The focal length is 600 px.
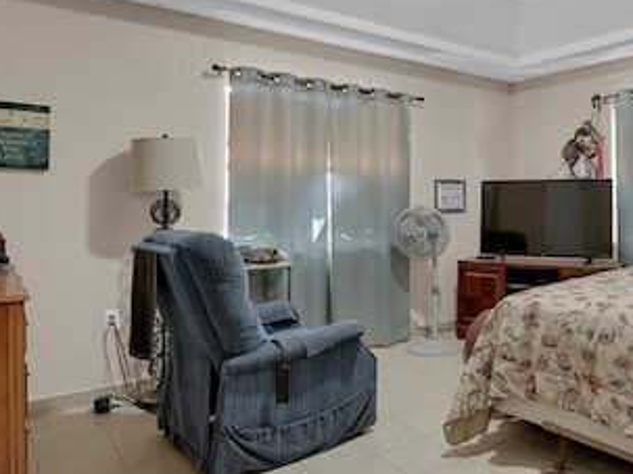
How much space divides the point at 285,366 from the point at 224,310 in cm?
36

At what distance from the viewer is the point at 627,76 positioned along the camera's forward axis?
4.19 metres

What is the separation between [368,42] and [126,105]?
65.7 inches

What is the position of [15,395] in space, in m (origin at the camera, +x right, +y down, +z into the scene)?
(-0.88, 0.48, 2.14)

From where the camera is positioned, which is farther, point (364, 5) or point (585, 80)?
point (585, 80)

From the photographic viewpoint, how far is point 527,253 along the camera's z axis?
455 centimetres

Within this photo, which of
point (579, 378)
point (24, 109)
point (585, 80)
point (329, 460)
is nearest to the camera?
point (579, 378)

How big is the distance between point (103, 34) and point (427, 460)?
2.89m

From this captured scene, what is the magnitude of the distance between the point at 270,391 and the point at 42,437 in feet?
4.11

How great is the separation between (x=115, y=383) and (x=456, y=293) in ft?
8.55

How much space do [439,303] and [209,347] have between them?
271 centimetres

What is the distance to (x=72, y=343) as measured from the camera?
3697 millimetres

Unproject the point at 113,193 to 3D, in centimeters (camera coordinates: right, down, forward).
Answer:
(-109, -26, 376)

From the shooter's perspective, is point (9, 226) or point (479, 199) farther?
point (479, 199)

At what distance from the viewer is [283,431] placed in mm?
2693

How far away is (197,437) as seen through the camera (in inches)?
109

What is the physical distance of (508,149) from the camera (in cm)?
531

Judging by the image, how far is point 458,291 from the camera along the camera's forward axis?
16.3 ft

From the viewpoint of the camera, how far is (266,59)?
419 centimetres

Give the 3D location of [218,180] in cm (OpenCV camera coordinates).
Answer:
(-58, -37, 408)

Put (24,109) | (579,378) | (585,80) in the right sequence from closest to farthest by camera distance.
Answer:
(579,378) < (24,109) < (585,80)

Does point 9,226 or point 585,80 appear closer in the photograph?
point 9,226

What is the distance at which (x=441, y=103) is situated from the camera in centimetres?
492
